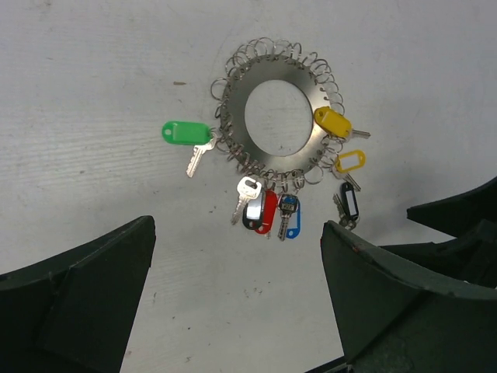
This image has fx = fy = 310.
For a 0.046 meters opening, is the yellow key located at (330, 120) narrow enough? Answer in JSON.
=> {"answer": true}
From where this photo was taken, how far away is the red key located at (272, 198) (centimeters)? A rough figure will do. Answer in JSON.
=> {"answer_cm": 34}
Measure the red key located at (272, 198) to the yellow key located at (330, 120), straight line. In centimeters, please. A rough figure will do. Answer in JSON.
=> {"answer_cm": 11}
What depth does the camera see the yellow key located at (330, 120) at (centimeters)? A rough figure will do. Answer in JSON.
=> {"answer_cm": 35}
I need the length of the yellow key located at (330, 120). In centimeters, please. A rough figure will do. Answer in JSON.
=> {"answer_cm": 5}
